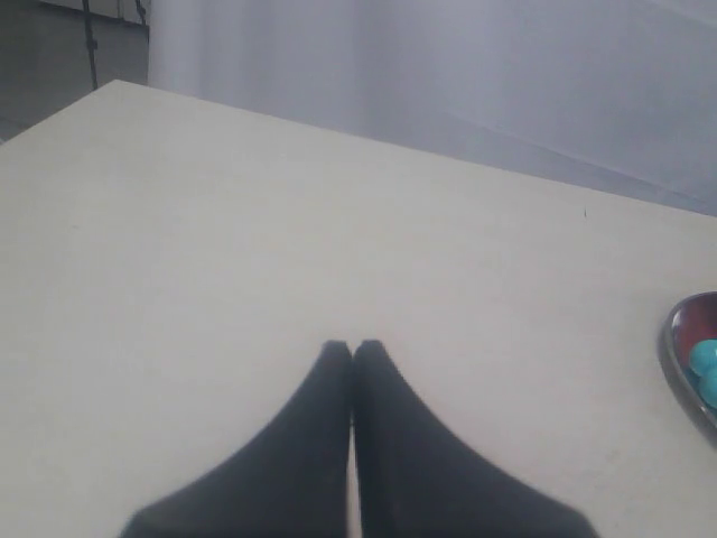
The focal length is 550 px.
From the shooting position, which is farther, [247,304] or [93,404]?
[247,304]

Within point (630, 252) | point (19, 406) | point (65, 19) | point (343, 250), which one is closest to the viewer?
point (19, 406)

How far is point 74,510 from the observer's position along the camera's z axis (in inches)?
10.24

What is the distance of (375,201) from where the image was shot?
54.7 cm

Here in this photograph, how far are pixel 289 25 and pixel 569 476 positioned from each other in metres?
0.79

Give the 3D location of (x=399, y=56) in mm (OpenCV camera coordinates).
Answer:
(70, -306, 902)

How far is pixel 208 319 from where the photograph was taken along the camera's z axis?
1.229 ft

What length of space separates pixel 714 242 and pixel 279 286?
1.566ft

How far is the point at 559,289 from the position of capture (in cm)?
47.6

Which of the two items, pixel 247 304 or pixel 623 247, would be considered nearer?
pixel 247 304

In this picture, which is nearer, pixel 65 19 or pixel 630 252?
pixel 630 252

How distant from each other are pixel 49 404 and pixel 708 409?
1.333 ft

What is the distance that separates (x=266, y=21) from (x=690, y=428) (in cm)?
79.8

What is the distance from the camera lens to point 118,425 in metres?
0.30

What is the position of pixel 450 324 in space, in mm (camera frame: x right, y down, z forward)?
(71, 60, 414)

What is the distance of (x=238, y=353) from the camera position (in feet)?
1.16

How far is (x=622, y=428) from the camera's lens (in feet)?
1.17

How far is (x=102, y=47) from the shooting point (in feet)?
9.06

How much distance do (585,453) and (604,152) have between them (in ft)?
2.37

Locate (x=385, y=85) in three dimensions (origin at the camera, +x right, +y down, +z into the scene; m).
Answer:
(0.050, -0.267, 0.930)

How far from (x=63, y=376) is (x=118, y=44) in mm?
2958

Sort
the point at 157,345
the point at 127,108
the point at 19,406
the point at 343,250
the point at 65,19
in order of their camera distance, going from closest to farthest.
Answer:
1. the point at 19,406
2. the point at 157,345
3. the point at 343,250
4. the point at 127,108
5. the point at 65,19

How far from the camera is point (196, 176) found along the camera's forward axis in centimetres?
52.6
